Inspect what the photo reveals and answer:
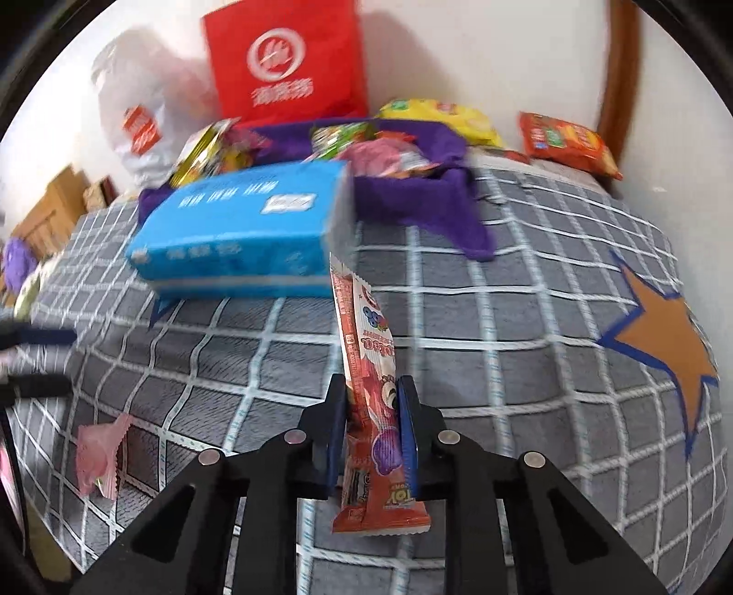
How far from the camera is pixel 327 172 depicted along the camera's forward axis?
0.16 m

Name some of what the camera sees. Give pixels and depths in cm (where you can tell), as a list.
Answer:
- long red snack stick (367, 366): 11.1 cm
- yellow bag (440, 119): 32.2 cm
- checked bedcover (527, 298): 16.1 cm
- blue tissue pack (238, 234): 13.0 cm
- red paper bag (284, 60)
- orange bag (568, 142): 30.8 cm

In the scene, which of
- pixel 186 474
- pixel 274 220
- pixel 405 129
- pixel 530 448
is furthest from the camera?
pixel 405 129

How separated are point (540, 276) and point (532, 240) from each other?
0.04m

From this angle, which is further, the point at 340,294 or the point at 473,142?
the point at 473,142

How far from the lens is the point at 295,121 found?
33.9 cm

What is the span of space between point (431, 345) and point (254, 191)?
5.39 inches

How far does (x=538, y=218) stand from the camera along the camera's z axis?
0.22 m

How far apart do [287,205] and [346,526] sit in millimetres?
149

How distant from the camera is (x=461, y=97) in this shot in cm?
37.1

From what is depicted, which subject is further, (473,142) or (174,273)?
(473,142)

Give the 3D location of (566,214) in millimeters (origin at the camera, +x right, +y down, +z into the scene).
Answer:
(197, -99, 225)

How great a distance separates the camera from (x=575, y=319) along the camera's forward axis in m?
0.15

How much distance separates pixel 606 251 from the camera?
192mm

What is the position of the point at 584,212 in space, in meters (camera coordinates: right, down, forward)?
(0.231, -0.108, 0.230)

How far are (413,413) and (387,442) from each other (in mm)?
18

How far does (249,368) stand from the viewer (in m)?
0.14

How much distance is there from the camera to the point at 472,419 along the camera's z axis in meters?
0.12
